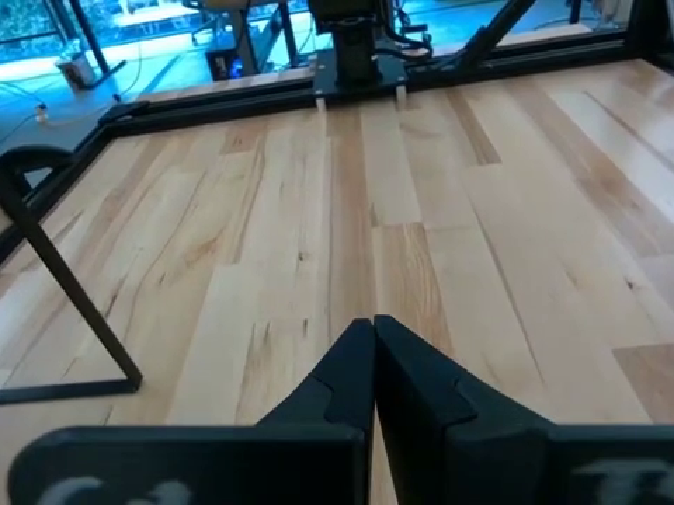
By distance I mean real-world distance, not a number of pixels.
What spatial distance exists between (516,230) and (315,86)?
0.372m

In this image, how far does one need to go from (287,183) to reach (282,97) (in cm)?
21.3

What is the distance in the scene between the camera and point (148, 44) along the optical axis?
396.9 cm

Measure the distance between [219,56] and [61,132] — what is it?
137.3 cm

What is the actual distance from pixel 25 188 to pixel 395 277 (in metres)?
0.472

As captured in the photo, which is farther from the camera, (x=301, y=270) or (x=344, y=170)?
(x=344, y=170)

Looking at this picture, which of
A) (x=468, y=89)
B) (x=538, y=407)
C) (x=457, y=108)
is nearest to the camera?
(x=538, y=407)

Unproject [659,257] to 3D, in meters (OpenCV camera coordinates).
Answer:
(0.221, 0.003, 0.315)

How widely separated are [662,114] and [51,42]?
447.4 centimetres

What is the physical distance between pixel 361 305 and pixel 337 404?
0.257 metres

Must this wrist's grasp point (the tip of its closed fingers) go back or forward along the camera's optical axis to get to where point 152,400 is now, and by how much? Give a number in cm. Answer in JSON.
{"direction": "forward", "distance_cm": 17.1}

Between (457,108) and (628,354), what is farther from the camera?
(457,108)

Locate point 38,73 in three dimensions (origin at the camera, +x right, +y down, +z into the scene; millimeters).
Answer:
(-2705, -1624, 4045)

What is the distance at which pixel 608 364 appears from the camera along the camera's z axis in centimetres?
25.6

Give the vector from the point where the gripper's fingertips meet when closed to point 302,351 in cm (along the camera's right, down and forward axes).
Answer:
(-3.0, 4.4, 18.6)

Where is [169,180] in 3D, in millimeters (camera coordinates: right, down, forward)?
(-193, -83, 520)

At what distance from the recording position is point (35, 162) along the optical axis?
1.758 feet

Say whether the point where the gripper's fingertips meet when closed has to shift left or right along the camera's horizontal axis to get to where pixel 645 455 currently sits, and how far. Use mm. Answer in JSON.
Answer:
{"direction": "right", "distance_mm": 16}

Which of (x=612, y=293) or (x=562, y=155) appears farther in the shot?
(x=562, y=155)

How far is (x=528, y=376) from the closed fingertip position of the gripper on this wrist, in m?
0.185

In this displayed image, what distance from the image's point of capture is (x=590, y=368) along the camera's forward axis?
25.5 centimetres

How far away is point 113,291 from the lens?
0.374 m

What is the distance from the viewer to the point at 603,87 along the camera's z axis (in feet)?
1.775

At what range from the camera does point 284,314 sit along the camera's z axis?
12.73 inches

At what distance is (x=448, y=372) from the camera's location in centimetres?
7.5

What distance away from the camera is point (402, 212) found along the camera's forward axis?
40.1 cm

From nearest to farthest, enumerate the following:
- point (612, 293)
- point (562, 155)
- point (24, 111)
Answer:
point (612, 293)
point (562, 155)
point (24, 111)
